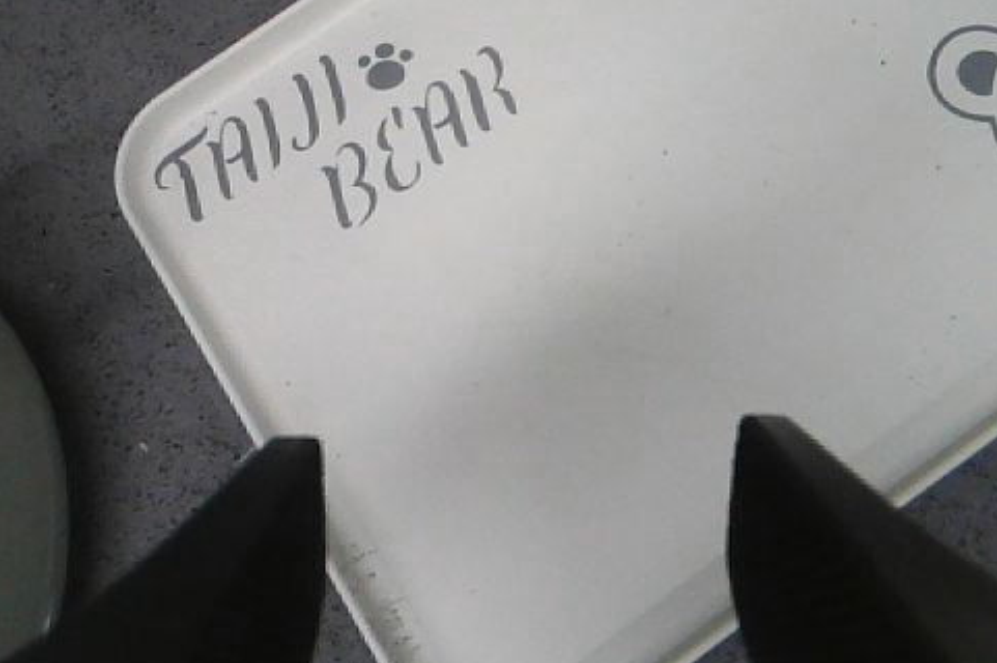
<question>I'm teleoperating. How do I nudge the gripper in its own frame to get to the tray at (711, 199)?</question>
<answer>6.8 cm to the right, 4.5 cm down, 22.7 cm forward</answer>
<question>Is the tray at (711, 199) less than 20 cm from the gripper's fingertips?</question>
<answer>no</answer>
